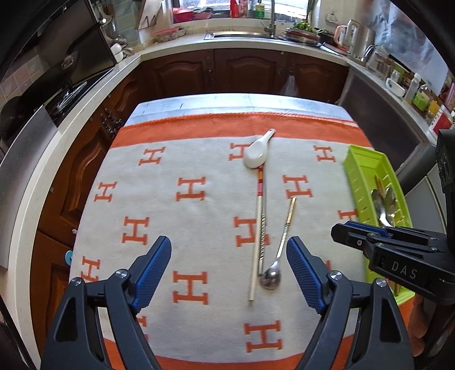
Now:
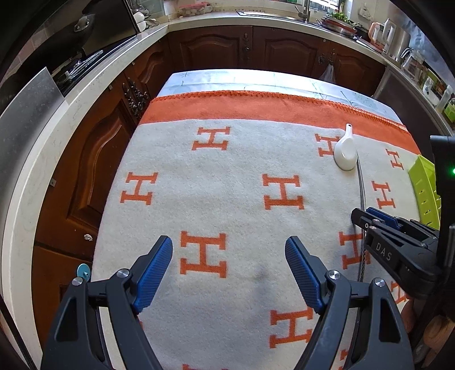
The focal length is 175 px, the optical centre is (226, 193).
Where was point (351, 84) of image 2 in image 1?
[315, 90]
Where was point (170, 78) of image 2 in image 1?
[136, 108]
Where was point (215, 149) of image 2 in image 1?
[152, 163]
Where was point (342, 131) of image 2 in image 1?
[259, 137]
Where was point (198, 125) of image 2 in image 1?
[145, 148]
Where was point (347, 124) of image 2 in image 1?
[269, 130]
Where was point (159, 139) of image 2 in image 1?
[120, 159]
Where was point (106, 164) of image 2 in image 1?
[89, 179]
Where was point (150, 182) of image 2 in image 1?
[112, 187]
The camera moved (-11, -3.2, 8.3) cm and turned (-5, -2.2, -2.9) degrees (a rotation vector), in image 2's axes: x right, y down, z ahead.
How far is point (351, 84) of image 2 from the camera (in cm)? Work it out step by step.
Same point in image 1: (315, 90)
Lens distortion: too large to triangulate
Depth by eye ≈ 63.1 cm
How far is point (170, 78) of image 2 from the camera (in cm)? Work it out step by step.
Same point in image 1: (136, 108)
Lens distortion: too large to triangulate
Depth by eye ≈ 33.6 cm
